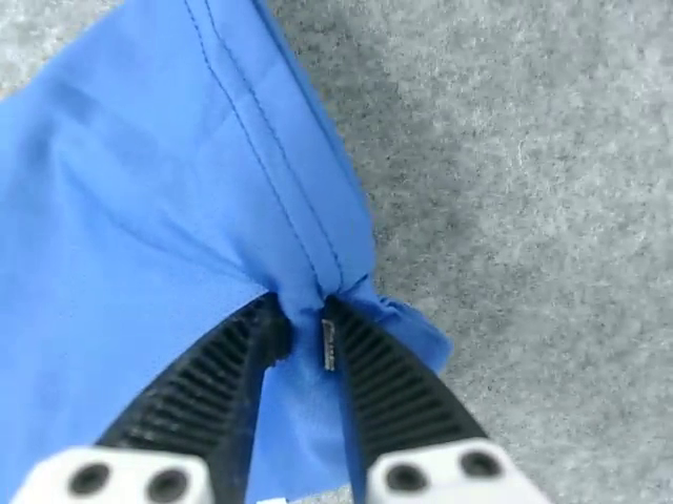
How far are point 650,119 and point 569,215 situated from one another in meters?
0.040

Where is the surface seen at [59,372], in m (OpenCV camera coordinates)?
(-0.086, 0.040, 0.152)

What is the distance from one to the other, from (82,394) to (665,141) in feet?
0.682

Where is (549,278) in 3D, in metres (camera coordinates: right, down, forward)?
(0.078, 0.012, 0.172)

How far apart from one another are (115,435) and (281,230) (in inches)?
2.43

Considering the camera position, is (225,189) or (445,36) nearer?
(225,189)

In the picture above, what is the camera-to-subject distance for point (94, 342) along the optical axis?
150 millimetres

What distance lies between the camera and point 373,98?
0.158 meters

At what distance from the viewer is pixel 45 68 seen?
13.3cm

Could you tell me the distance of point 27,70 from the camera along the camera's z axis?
156 millimetres

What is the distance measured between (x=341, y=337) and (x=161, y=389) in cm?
4.2

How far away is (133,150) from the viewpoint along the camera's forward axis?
0.131 metres

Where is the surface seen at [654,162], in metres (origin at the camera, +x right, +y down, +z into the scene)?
(0.109, -0.029, 0.161)

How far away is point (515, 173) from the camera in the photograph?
16.3 centimetres

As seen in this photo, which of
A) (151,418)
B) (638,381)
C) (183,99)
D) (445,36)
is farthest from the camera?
(638,381)

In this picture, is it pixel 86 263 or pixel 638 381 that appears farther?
pixel 638 381

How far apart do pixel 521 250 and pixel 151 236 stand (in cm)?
12.3

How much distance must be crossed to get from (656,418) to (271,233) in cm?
16.8

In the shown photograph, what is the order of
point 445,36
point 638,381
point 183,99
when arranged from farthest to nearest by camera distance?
point 638,381, point 445,36, point 183,99

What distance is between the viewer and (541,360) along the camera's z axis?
0.588ft

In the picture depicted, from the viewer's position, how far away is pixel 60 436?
15.5 cm

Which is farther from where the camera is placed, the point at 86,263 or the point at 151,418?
the point at 86,263

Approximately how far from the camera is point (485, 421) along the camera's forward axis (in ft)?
0.608
